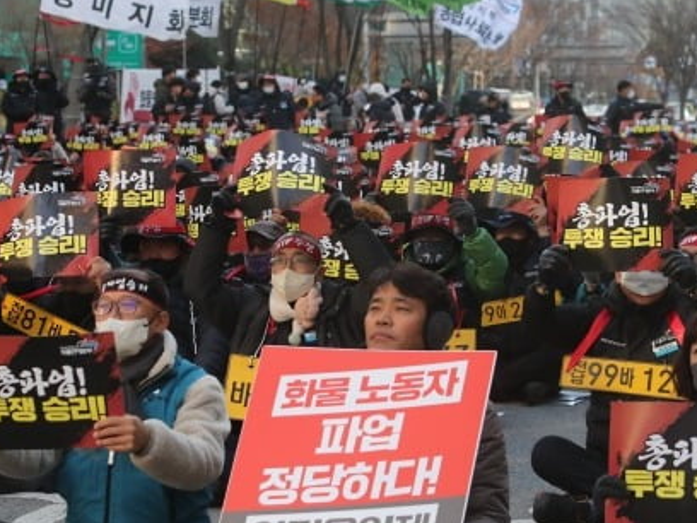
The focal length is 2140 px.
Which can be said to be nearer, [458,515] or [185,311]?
[458,515]

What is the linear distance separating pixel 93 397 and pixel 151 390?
1.71 ft

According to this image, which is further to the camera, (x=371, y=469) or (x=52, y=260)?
(x=52, y=260)

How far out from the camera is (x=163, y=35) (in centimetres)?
2117

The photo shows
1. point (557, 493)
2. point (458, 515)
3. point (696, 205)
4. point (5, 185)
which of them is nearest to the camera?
point (458, 515)

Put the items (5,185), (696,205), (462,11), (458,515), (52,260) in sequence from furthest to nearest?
(462,11) > (5,185) > (696,205) > (52,260) > (458,515)

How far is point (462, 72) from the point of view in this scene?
78.2 meters

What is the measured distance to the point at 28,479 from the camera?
20.9ft

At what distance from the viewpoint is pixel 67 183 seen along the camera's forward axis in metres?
14.5

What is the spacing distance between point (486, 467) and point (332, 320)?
2.86m

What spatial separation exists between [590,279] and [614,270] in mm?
201

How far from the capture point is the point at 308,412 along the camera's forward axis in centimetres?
555

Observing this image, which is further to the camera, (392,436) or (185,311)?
(185,311)

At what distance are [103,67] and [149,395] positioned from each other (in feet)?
82.3

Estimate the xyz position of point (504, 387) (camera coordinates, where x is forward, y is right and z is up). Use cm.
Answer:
(1270, 92, -74)

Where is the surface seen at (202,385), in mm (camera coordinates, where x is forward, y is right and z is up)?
(6425, -438, -372)

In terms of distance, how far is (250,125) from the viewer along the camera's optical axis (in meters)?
26.5

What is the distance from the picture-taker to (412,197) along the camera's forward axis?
1506 centimetres

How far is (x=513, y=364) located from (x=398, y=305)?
6.50 meters

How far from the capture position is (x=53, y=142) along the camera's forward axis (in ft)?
70.4

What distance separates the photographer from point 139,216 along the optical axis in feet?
44.0

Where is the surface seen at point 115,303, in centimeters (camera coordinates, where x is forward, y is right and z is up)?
(654, -71, -13)

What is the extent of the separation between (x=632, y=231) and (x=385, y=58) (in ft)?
202
